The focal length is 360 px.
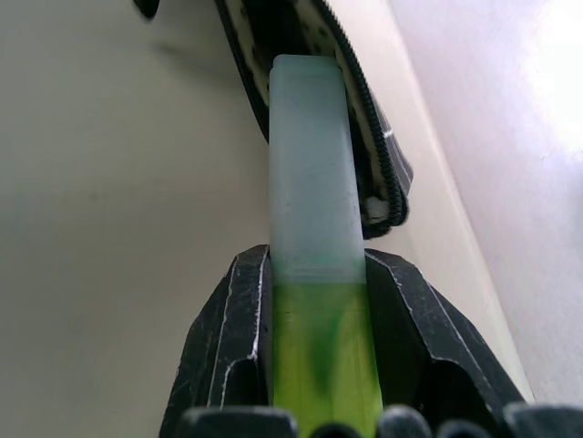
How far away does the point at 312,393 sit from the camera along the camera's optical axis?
76 mm

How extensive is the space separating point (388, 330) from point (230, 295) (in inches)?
1.29

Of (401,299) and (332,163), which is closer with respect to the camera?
(401,299)

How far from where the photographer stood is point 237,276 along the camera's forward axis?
0.251 ft

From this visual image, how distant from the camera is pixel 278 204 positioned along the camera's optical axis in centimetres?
9.2

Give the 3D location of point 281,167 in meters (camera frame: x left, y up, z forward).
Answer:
(0.002, 0.014, 0.096)

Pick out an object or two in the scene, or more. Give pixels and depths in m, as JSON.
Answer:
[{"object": "pale cap", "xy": [306, 164], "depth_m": 0.096}]

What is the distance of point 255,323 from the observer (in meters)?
0.063

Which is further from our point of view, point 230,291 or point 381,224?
point 381,224

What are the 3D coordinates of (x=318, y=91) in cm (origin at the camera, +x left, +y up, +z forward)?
(-0.9, 3.7, 10.4)

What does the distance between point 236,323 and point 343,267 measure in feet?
0.109

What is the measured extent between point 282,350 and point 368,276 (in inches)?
1.05

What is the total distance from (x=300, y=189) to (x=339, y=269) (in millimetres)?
23

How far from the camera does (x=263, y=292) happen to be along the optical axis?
0.241ft

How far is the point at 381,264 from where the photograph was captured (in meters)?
0.081

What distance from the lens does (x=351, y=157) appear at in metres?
0.099

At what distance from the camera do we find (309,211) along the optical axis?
9.1 cm
